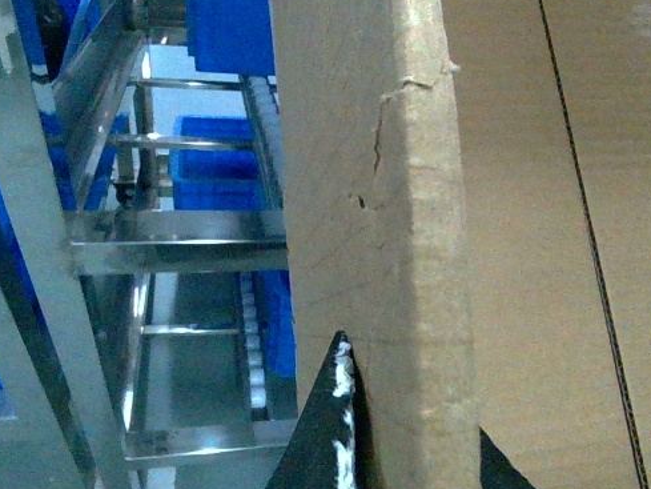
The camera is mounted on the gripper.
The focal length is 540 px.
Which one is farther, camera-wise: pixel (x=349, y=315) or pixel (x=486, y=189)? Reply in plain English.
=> Pixel (x=486, y=189).
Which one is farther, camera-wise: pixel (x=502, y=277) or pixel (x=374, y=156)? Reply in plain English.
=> Pixel (x=502, y=277).
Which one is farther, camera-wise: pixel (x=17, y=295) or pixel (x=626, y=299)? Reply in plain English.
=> Pixel (x=17, y=295).
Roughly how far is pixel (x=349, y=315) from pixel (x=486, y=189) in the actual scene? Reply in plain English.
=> 7.7 inches
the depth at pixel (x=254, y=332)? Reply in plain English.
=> About 36.9 inches from the camera.
